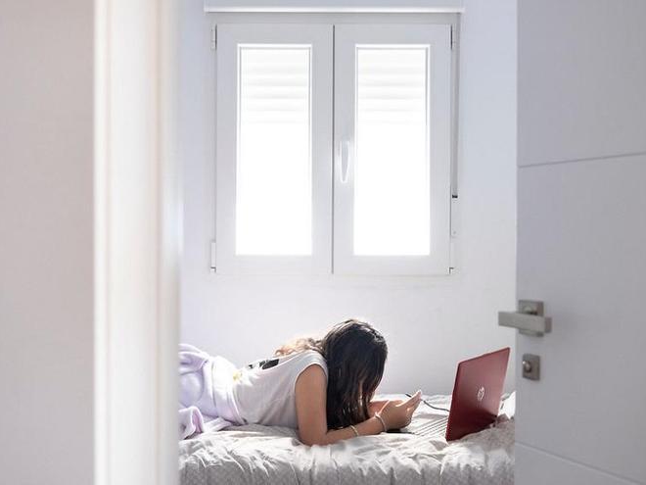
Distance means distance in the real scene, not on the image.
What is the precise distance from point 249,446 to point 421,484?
484mm

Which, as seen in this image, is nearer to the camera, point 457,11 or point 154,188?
point 154,188

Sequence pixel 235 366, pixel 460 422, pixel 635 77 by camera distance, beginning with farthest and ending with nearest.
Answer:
pixel 235 366 > pixel 460 422 > pixel 635 77

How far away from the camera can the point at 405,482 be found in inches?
76.6

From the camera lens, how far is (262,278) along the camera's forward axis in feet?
10.1

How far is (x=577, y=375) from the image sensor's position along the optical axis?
1143mm

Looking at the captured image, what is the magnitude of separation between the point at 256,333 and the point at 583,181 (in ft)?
6.90

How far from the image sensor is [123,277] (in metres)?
0.55

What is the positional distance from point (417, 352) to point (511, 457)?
3.57 feet

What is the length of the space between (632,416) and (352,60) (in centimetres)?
223

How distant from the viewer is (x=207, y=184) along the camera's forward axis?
3.06 m

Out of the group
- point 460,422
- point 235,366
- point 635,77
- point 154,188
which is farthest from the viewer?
point 235,366

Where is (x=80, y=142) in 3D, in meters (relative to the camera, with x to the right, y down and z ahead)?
(-0.17, -0.07, 0.52)

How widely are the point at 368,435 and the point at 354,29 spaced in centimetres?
165

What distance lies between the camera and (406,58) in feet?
10.0

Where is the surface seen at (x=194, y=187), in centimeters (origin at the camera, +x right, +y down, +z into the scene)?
(-54, -23, 306)

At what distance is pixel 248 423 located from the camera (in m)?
2.34

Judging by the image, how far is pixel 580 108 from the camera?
1.14m

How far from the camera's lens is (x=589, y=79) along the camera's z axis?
113 centimetres

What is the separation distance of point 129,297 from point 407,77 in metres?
2.64

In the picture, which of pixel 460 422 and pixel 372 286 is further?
pixel 372 286

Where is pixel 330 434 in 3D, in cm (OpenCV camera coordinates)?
(2, 58, 223)

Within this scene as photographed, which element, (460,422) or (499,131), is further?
(499,131)
